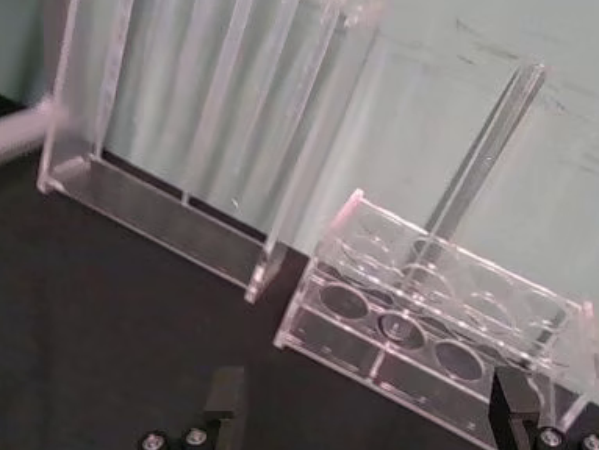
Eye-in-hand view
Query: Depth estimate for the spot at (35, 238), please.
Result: roughly 35.0 centimeters
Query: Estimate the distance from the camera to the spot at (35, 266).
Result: roughly 33.3 centimeters
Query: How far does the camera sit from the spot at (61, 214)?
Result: roughly 37.3 centimeters
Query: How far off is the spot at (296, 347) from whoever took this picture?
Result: roughly 34.3 centimeters
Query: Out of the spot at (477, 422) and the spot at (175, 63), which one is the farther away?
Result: the spot at (175, 63)
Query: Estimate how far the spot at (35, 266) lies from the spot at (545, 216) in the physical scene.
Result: roughly 28.7 centimeters
